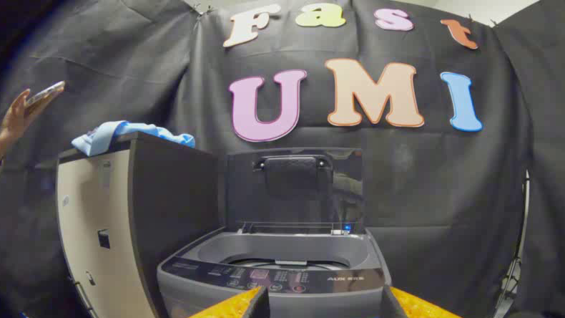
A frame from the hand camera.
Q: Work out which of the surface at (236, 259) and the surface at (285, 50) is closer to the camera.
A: The surface at (236, 259)
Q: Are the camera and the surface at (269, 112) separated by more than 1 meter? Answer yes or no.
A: No
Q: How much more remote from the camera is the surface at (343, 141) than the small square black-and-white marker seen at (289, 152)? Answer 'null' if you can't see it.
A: null
